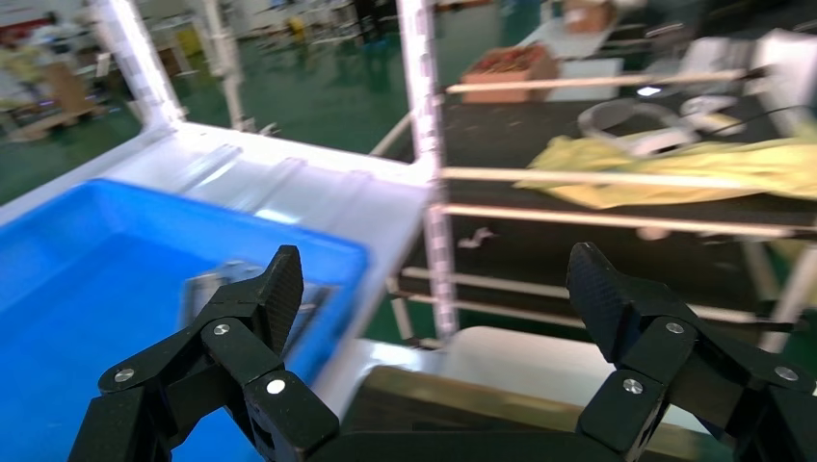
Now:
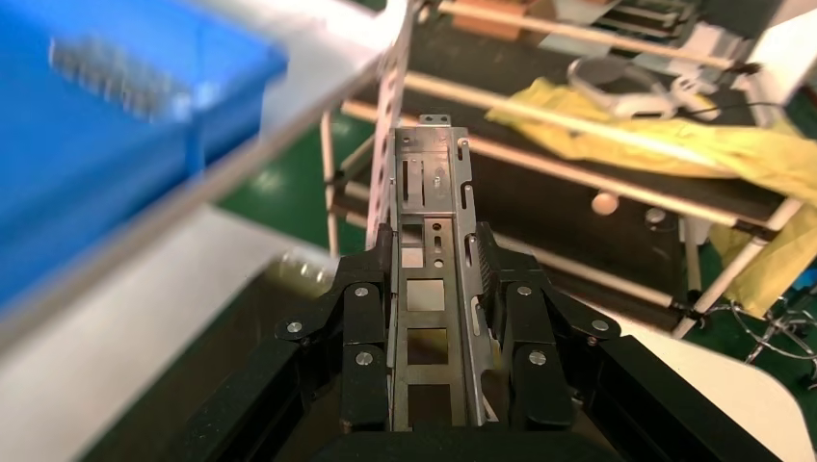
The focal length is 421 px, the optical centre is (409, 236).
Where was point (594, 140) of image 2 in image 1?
[622, 187]
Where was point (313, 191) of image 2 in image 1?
hidden
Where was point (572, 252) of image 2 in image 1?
hidden
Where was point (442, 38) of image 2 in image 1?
[459, 119]
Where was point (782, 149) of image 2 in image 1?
[808, 159]
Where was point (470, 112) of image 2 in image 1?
[498, 186]
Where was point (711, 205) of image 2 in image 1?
[753, 222]
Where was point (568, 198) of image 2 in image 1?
[614, 233]
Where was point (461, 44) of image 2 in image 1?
[477, 120]
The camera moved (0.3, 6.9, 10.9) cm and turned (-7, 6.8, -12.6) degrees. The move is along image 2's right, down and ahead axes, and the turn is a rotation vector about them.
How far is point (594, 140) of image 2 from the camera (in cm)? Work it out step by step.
Same point in image 1: (622, 187)
Lens distortion: small
Corrected for the turn = (622, 187) rotated by (7, -6.8, 12.6) degrees = (576, 179)
Disparity in y = 179 - 140 = 39 px
Pixels from centre = 179 - 236 = -57 px
Depth = (focal length * move down - pixels from centre * move ahead) / disparity = (421 * 6.9 - (-57) * 10.9) / 39 = (2904.9 - (-621.3)) / 39 = 3526.2 / 39 = 90.4 cm
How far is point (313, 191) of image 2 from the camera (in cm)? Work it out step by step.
Same point in image 1: hidden, so can't triangulate
Depth: about 166.3 cm
